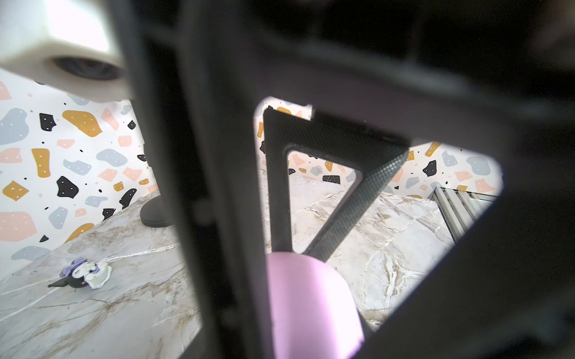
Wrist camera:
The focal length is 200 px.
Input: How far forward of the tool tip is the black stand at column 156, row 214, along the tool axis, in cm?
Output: The forward offset of the black stand at column 156, row 214 from the gripper's fingertips along the gripper's axis is 30.9 cm.
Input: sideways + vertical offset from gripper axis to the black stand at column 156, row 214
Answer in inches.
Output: Aligning the claw with the black stand at column 156, row 214 in the gripper frame takes 10.7 in to the left and 6.0 in down.
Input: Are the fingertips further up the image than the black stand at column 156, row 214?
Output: No.
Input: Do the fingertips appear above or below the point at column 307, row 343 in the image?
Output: In the image, the fingertips are above the point at column 307, row 343.
